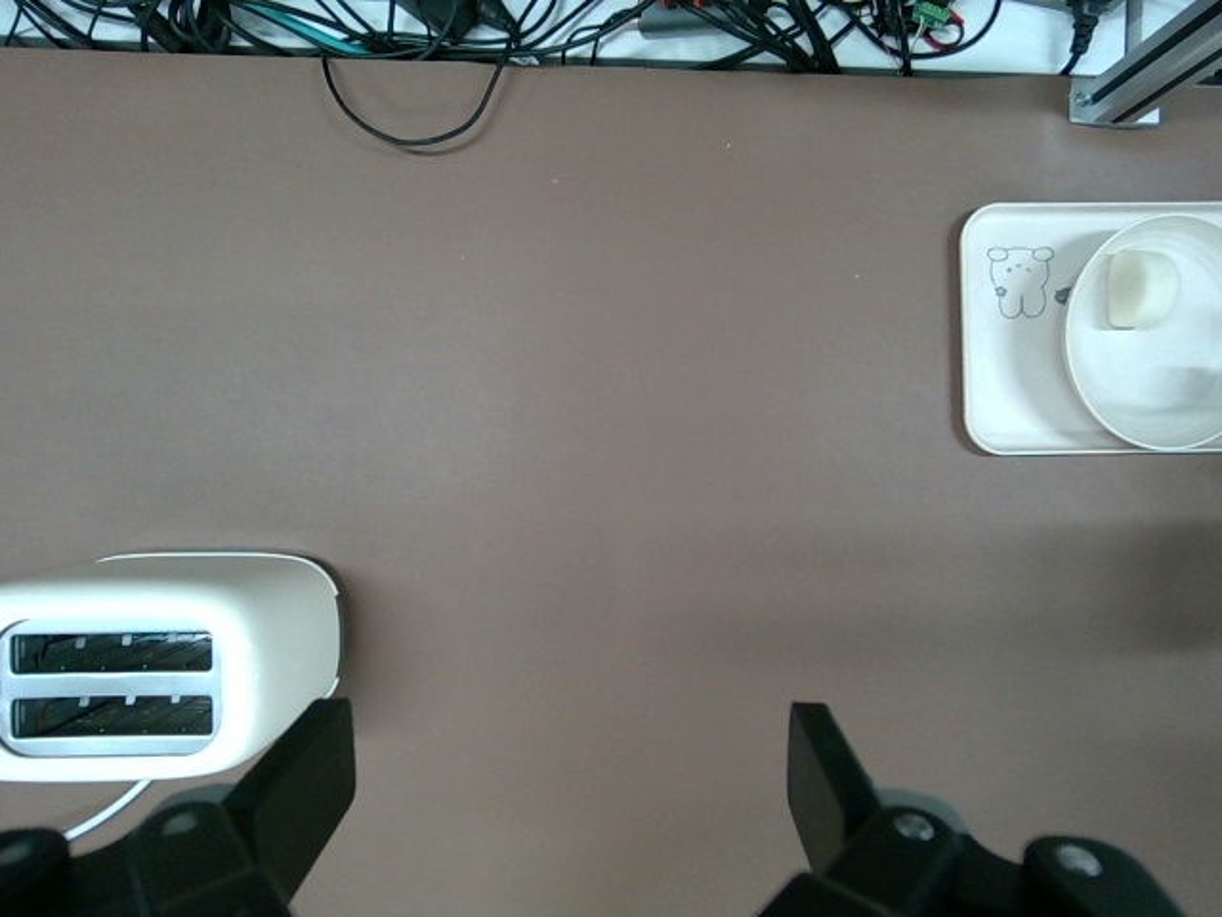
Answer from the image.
Operator: How far from the rabbit drawing at <1022, 279> is the plate at <1144, 411> (metres)? Answer in JSON.
Robot: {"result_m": 0.161}
Operator: How far should the jaws open to grab the bun at <1144, 291> (metres)? Answer in JSON.
Robot: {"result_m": 0.064}
Operator: Tell me: the tray at <1012, 411> or the toaster at <172, 648>, which is nearer the camera? Answer in JSON.
Robot: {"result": "toaster"}
Operator: The toaster at <172, 648> and the tray at <1012, 411>: distance (metres)? Answer in JSON.
Robot: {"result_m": 0.704}
